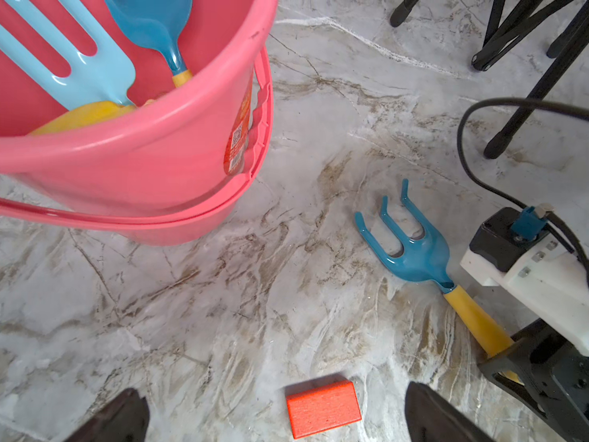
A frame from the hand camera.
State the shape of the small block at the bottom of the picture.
It is a rectangular block.

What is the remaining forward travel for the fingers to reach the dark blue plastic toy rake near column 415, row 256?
~17.8 cm

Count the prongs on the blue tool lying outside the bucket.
It has three prongs.

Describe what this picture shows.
A pink bucket holding blue and yellow toy garden tools stands on a marble-patterned surface, near a blue fork with a yellow handle held by a robot gripper and a small red-orange block.

